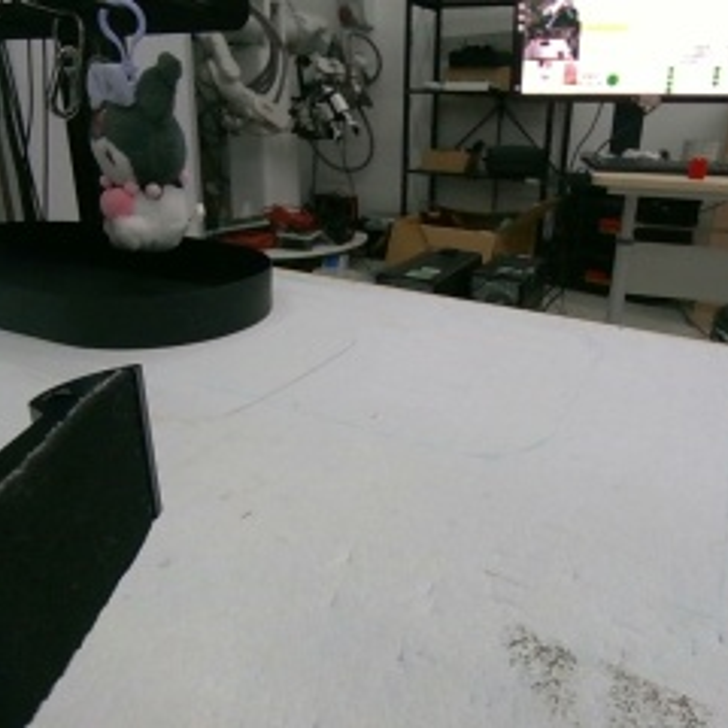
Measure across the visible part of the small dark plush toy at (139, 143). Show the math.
Real size ≈ 10.5 cm
Edge pixels: (133, 80), (151, 246)
Size in the image = √((151 − 133)² + (246 − 80)²) = 167 px
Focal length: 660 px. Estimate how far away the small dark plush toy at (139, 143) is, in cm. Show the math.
Depth = focal length × real size ÷ size in the image = 660 × 10.5 ÷ 167 = 41.5 cm
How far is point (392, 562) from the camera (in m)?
0.205
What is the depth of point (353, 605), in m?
0.187
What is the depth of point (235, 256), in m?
0.484
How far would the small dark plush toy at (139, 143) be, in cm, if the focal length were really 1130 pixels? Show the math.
Depth = focal length × real size ÷ size in the image = 1130 × 10.5 ÷ 167 = 71.0 cm
